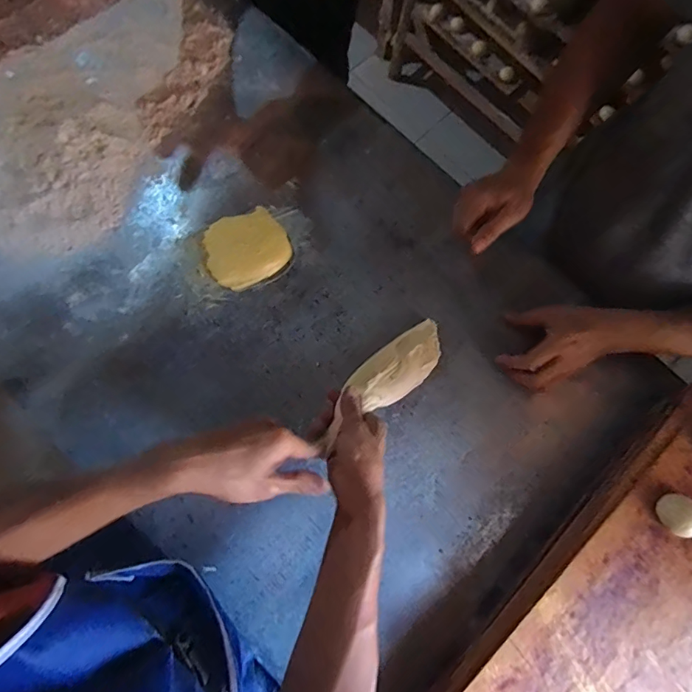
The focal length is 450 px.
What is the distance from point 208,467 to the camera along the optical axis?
379 millimetres

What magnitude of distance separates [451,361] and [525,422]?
0.124 m

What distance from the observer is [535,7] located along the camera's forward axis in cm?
129.2

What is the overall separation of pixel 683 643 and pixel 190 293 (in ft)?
2.262

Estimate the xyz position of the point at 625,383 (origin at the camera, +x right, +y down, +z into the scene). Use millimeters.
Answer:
(391, 53, 632)

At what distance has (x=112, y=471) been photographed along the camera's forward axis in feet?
1.218

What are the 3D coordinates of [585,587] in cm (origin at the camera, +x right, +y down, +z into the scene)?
(25.8, 26.0, 48.9)

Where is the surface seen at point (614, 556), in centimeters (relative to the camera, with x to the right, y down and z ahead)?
(29.7, 23.3, 50.2)

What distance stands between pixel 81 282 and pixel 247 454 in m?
0.369

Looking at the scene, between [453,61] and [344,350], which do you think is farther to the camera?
[453,61]

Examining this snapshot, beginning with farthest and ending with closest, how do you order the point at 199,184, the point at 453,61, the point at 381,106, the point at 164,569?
the point at 381,106 > the point at 453,61 > the point at 199,184 > the point at 164,569

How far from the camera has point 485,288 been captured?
619mm

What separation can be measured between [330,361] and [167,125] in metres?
0.423

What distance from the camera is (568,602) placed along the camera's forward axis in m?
0.482

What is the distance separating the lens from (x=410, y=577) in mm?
528

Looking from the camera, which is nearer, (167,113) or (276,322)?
(276,322)

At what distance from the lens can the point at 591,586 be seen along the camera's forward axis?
0.490 m

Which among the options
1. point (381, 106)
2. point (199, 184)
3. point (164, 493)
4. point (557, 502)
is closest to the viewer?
point (164, 493)

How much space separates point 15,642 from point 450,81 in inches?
79.61

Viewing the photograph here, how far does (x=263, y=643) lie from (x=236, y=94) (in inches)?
29.22

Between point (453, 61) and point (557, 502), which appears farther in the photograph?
point (453, 61)

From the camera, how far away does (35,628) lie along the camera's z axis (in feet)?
0.953

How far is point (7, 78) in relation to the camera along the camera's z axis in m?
0.670
